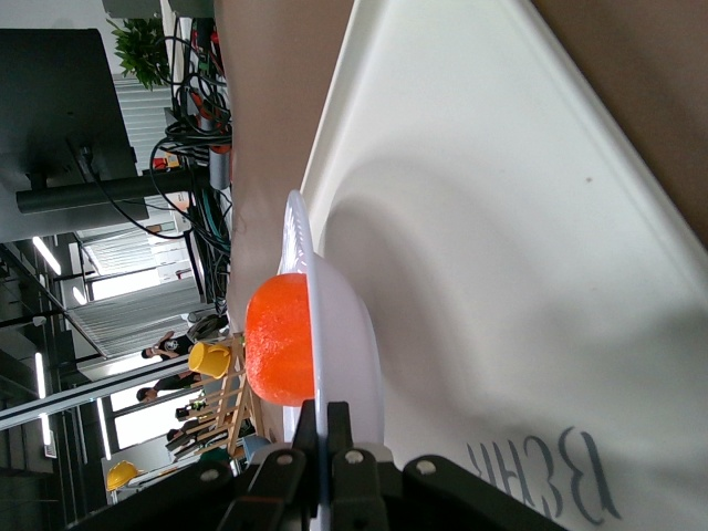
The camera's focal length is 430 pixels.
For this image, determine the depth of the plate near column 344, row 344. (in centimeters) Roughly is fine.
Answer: 16 centimeters
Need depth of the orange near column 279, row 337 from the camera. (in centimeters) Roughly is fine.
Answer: 19 centimeters
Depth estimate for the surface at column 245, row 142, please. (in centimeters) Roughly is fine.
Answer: 50 centimeters
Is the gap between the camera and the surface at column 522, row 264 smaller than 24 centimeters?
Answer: Yes
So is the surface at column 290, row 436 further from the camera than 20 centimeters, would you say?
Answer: Yes
